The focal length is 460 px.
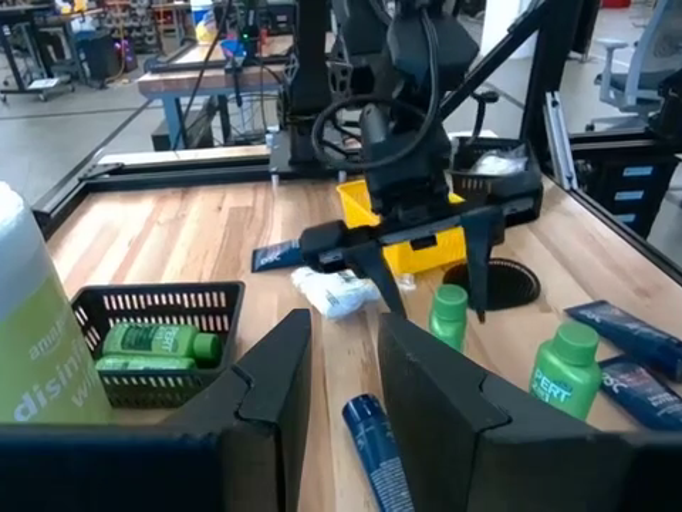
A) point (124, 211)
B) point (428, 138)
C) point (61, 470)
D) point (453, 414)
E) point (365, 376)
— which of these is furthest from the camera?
point (124, 211)

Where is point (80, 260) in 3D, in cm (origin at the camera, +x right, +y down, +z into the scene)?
(-34.6, 0.7, 58.3)

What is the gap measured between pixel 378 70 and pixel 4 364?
31.4cm

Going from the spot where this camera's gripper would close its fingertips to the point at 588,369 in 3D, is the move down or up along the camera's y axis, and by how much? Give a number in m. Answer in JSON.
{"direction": "down", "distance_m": 0.050}

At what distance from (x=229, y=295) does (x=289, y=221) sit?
10.27 inches

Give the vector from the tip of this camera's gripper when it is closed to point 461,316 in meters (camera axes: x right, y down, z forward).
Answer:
(0.084, 0.023, 0.227)

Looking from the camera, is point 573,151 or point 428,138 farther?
point 573,151

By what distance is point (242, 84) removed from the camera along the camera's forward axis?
177.9cm

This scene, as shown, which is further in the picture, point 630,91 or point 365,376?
point 630,91

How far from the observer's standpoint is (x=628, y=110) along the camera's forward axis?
134.84 inches

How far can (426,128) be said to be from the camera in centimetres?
32.8

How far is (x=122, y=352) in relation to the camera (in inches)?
15.18

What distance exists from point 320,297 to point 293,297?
4.7 cm

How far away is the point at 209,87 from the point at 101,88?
3.75 metres

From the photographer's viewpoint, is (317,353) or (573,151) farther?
(573,151)

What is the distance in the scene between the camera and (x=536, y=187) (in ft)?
1.13

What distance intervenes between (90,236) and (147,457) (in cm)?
70.4

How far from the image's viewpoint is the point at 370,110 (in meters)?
0.37

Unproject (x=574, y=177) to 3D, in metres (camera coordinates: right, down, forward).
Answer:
(0.363, -0.123, 0.749)

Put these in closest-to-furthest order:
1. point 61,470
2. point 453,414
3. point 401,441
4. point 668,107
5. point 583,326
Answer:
point 61,470
point 453,414
point 401,441
point 583,326
point 668,107

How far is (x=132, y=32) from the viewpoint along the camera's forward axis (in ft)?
14.85

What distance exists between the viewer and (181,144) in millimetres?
2016

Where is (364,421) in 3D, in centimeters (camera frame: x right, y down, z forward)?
(1.6, 11.9, 33.1)

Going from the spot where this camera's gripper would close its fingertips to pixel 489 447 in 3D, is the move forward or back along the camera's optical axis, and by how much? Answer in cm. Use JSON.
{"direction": "back", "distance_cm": 5.3}

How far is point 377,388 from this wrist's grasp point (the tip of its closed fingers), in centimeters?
30.3

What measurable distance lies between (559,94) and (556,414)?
836mm

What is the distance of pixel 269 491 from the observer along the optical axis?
0.174 ft
